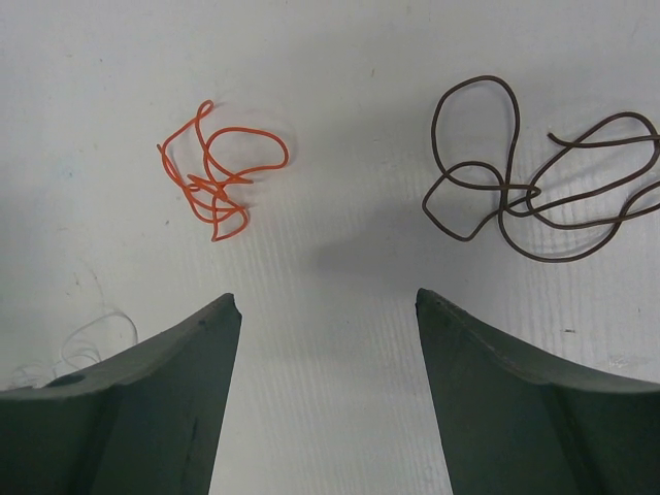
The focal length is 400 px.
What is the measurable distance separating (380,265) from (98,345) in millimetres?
198

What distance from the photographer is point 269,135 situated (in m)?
0.189

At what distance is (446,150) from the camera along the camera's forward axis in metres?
0.177

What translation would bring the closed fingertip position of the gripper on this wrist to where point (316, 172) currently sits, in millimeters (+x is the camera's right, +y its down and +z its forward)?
(-6, -57, 49)

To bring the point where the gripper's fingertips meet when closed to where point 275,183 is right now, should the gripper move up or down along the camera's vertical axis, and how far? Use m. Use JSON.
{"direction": "up", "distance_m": 0.053}

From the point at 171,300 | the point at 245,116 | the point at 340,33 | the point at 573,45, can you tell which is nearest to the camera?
the point at 573,45

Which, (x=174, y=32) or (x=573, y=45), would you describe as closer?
(x=573, y=45)

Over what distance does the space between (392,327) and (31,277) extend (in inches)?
9.83

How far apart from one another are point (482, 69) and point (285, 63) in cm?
9.1

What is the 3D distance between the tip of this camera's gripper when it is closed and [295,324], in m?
0.070

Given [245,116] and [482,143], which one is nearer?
[482,143]

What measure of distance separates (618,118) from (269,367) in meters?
0.199

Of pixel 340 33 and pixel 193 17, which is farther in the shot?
pixel 193 17

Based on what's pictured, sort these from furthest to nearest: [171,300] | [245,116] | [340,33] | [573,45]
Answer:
[171,300]
[245,116]
[340,33]
[573,45]

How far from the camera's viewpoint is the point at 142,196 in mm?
234

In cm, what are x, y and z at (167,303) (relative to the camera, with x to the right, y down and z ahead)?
(-9.8, 3.0, 24.0)

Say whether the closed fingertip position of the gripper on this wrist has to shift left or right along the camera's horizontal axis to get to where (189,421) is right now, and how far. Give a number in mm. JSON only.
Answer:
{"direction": "left", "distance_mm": 33}

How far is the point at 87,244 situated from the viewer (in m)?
0.254

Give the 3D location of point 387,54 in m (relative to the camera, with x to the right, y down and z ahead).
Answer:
(0.025, -0.089, 0.179)

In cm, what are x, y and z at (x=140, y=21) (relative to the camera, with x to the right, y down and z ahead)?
(-10.4, -12.7, 21.7)

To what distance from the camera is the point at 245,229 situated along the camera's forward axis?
21.5cm

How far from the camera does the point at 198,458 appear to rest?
10.3 cm

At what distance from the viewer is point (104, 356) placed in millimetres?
263

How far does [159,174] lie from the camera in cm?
22.8

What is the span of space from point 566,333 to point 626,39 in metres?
0.118

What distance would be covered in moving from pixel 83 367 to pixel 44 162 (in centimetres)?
13.8

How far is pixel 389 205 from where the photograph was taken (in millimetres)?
189
